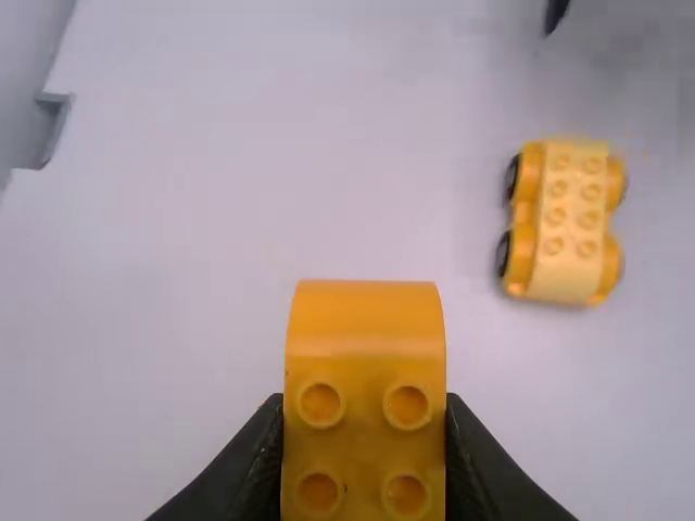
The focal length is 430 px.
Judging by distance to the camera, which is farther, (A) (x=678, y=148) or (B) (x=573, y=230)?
(A) (x=678, y=148)

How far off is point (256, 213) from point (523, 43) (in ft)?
0.713

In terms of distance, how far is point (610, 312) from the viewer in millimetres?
242

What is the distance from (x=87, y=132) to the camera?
32.5cm

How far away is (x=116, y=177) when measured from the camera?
311 mm

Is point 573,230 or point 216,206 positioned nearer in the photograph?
point 573,230

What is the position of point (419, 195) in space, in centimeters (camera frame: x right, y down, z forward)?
(4.1, -4.4, 27.5)

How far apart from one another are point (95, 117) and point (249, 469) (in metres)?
0.356

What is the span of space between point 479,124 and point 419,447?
0.813 feet

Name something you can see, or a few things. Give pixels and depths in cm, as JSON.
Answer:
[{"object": "orange-yellow block", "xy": [367, 363], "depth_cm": 8.2}]

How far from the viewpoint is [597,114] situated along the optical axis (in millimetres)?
270

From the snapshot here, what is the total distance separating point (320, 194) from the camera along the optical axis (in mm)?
284

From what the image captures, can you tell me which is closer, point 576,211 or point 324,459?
point 324,459

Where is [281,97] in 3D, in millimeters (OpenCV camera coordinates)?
(-55, -122, 307)

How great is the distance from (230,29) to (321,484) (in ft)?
1.142

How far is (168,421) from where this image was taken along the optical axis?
10.32 inches

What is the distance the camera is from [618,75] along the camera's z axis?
0.274 m

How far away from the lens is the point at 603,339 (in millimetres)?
239
